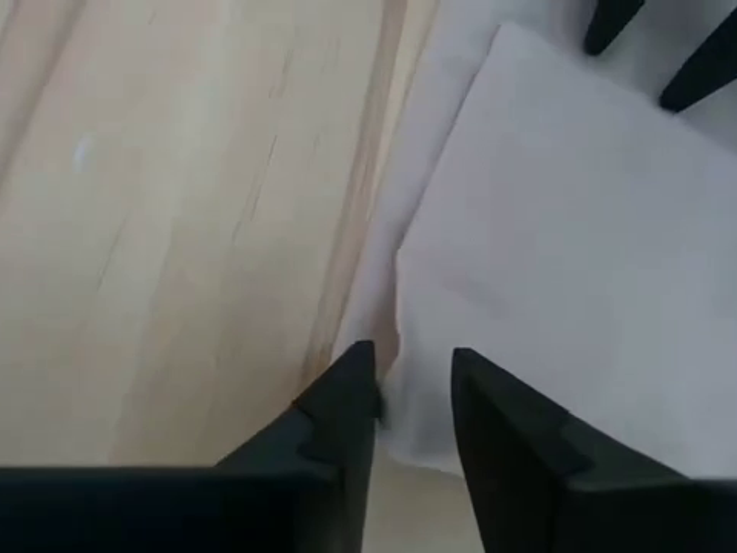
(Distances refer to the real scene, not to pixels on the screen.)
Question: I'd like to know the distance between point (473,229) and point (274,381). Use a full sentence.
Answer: A straight line from point (473,229) to point (274,381) would be 6.7 centimetres long.

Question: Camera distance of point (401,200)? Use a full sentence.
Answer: Relative to the camera, point (401,200) sits at a depth of 13.2 centimetres.

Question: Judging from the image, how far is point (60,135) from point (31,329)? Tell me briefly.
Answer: Point (60,135) and point (31,329) are 4.2 centimetres apart.

